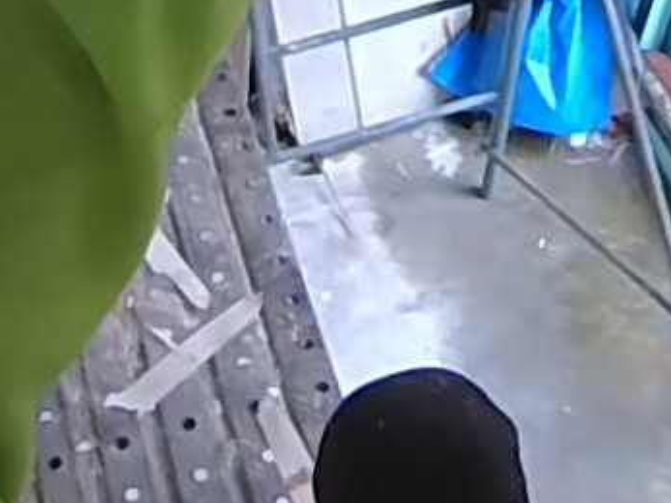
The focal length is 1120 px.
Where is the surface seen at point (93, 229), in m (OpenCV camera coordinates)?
(-0.056, -0.005, 0.257)

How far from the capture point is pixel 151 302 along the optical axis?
1.134 m

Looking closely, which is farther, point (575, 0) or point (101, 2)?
point (575, 0)

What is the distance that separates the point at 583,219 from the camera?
2.841 m

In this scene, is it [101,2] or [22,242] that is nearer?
[101,2]

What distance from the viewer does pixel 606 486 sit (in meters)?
2.642

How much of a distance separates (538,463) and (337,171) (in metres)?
0.912

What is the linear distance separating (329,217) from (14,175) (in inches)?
106.68

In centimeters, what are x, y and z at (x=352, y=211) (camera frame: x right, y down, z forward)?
(4.3, -10.3, 292.1)

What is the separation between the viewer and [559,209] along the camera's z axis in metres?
2.858

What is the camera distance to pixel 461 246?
2.879 metres

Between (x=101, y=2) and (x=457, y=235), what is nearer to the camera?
(x=101, y=2)

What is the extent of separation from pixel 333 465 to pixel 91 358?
554 mm

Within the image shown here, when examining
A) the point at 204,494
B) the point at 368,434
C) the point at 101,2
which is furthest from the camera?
the point at 204,494

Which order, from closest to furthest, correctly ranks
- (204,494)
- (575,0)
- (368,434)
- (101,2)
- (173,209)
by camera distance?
(101,2) → (368,434) → (204,494) → (173,209) → (575,0)

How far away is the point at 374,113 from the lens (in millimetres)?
2965

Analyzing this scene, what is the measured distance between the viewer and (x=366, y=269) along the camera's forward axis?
2.815 m

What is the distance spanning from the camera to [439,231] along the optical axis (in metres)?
2.900

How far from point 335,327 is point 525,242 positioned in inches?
20.81

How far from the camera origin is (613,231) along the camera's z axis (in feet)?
9.222

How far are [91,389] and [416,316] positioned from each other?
176.7 centimetres

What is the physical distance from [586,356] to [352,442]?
7.322 ft

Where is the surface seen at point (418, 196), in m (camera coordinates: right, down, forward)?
(0.215, -0.144, 2.934)
